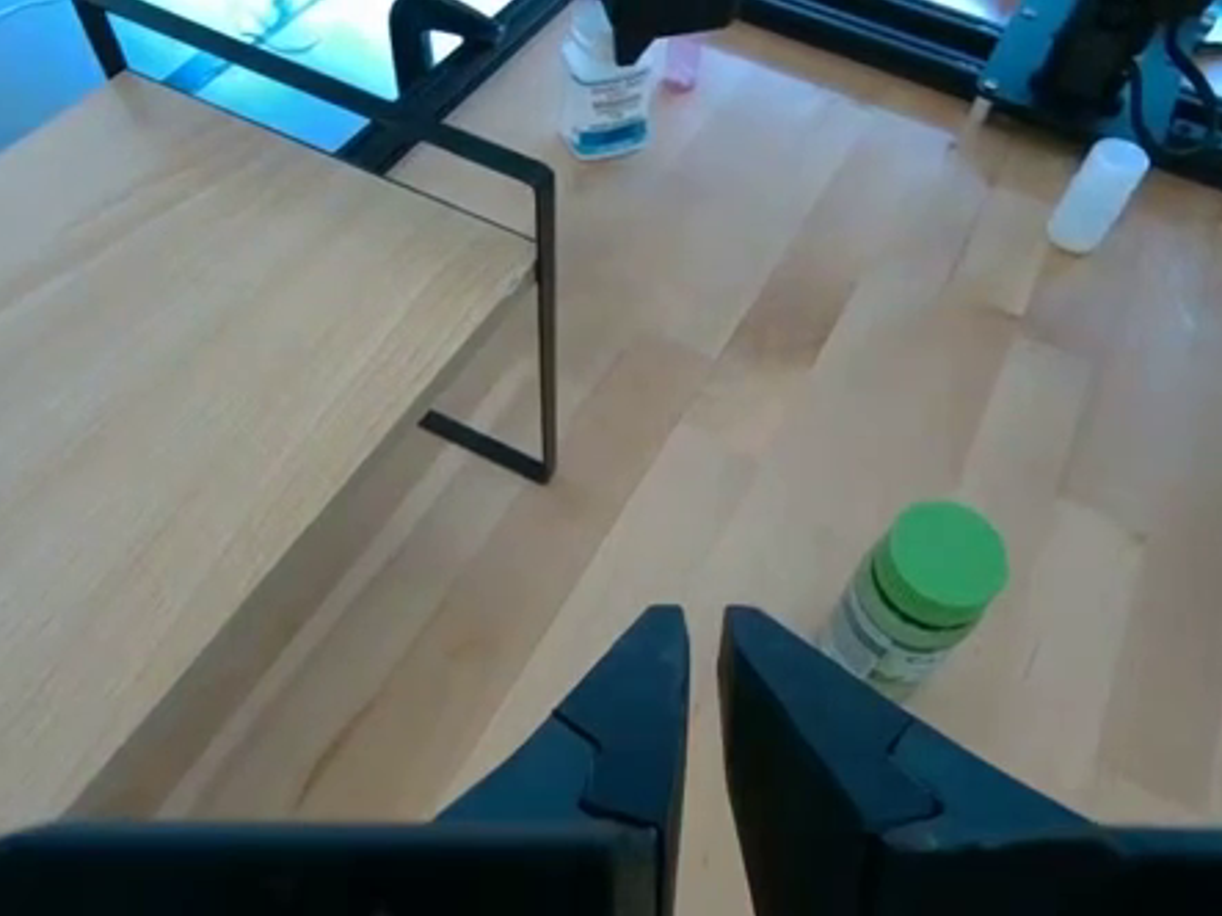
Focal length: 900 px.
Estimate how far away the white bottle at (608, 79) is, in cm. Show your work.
Physical span ≈ 5.4 cm
Endpoints: (565, 74), (653, 86)
Span in the image = √((653 - 565)² + (86 - 74)²) = 89 px
Distance = focal length × physical span / span in the image = 900 × 5.4 / 89 = 54.6 cm
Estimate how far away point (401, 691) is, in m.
0.382
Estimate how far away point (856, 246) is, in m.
0.557
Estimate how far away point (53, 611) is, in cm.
23.5
